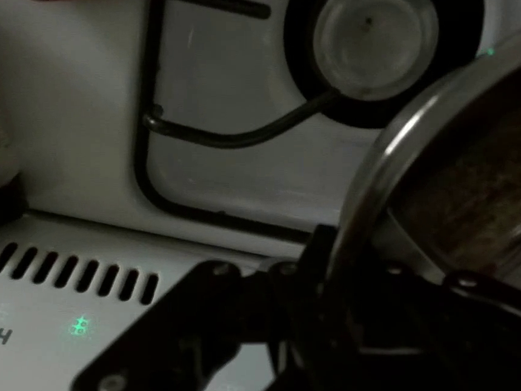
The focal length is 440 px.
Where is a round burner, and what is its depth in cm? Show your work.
Location: (375, 36)
Edges: (313, 41), (437, 41)
Size in pixels = 437 - 313 = 124 px
True size ≈ 6.2 cm
Distance = focal length × true size / size in pixels = 440 × 6.2 / 124 = 22.0 cm
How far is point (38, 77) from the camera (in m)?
0.222
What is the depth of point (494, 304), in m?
0.112
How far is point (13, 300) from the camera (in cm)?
21.5
